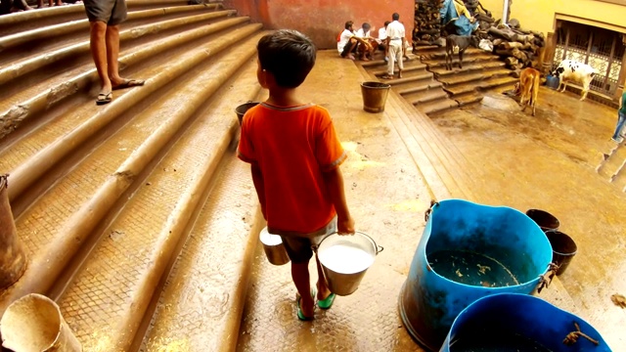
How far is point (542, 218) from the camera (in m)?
4.273
